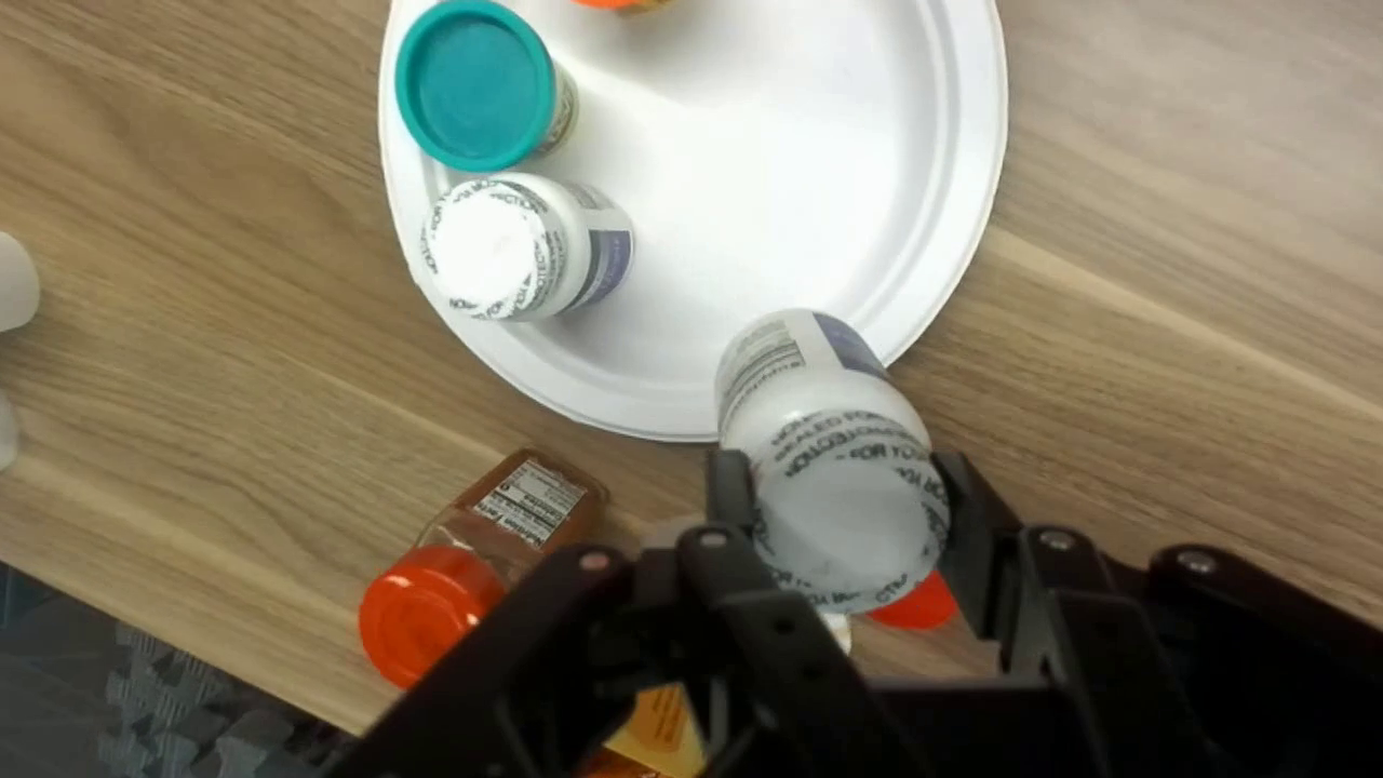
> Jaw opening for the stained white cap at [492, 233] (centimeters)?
Around 4.1 cm, I'd say.
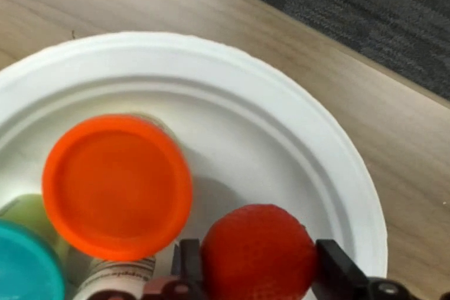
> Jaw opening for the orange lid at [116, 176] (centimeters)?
Around 4.9 cm, I'd say.
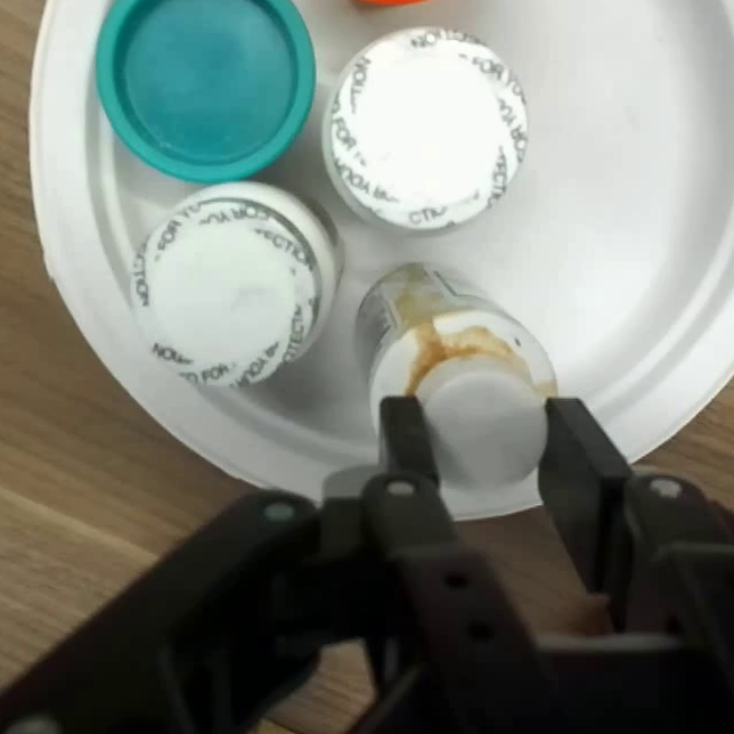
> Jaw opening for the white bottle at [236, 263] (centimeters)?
Around 4.0 cm, I'd say.
